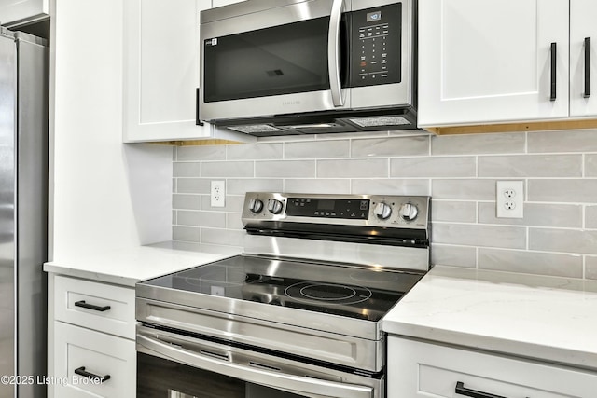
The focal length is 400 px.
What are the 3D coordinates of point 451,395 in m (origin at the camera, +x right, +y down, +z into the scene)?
(0.34, 0.43, 0.88)

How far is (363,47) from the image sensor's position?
121cm

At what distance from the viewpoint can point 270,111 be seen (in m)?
1.35

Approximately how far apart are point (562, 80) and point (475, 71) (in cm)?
21

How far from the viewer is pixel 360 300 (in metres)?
1.11

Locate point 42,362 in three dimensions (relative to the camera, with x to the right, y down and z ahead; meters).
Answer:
(-1.02, 0.65, 1.59)

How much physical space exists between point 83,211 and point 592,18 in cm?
180

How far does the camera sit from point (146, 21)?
5.47ft

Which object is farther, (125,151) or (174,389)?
(125,151)

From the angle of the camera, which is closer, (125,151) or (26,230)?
(26,230)

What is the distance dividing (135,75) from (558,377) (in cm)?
176

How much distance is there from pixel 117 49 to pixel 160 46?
245mm

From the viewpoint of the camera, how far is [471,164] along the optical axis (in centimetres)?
140

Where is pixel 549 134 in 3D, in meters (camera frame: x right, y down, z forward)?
(0.82, -0.21, 1.29)

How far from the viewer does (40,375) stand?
5.19 feet

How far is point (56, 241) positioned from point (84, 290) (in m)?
0.25

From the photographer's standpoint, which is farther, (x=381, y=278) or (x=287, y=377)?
(x=381, y=278)

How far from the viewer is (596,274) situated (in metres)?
1.25

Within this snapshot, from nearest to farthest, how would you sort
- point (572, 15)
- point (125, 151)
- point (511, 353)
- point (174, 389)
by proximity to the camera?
1. point (511, 353)
2. point (572, 15)
3. point (174, 389)
4. point (125, 151)

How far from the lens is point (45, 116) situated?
1581mm

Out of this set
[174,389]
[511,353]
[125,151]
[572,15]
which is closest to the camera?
[511,353]

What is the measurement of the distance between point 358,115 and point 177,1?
35.4 inches

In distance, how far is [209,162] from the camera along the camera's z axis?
1.96 metres
